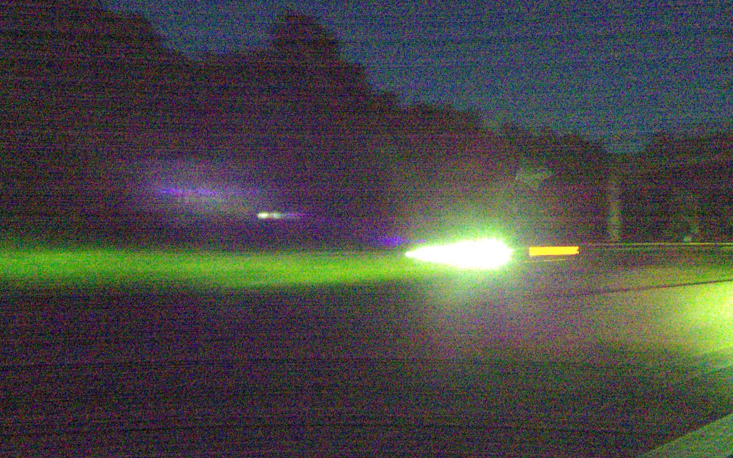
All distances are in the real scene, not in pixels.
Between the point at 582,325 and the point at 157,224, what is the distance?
865 inches

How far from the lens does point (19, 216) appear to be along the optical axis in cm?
2060

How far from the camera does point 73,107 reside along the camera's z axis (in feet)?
83.0

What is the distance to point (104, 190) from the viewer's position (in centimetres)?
2079

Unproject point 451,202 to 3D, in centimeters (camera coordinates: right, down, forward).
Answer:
(657, -197, 3540)

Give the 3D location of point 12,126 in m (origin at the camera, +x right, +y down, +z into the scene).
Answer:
(-17.47, -4.87, 21.31)

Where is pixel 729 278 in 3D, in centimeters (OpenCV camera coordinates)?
(529, 69, 678)

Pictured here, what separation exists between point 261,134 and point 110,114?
8274 millimetres

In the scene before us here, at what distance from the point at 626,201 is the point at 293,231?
3888cm

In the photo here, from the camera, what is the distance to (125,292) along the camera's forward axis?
2.89 meters

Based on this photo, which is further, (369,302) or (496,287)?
(496,287)

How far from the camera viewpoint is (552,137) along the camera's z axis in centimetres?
5432

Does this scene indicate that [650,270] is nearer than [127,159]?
Yes

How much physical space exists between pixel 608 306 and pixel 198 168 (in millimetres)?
25625

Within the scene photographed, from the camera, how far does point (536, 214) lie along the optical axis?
3901 cm

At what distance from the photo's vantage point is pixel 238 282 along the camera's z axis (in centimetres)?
361

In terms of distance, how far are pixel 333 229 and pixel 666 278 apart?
24.5 m

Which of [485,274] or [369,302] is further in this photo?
[485,274]

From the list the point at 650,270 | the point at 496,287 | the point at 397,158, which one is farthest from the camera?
the point at 397,158

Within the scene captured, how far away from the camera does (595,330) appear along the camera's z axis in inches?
187

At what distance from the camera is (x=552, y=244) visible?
1710cm

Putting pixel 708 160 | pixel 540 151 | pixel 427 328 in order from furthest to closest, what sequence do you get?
pixel 540 151 > pixel 708 160 > pixel 427 328

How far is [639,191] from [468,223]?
1010 inches
